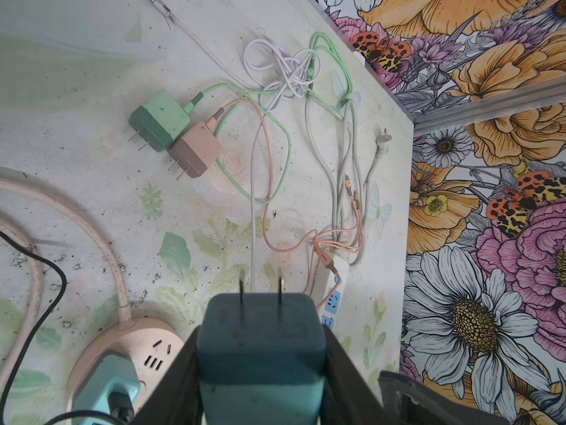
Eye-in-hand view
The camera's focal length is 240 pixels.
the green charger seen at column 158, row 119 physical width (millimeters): 49
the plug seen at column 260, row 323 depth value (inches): 3.1
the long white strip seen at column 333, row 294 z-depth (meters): 0.396
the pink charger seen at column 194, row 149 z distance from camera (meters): 0.256
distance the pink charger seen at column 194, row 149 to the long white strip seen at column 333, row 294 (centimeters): 30.7
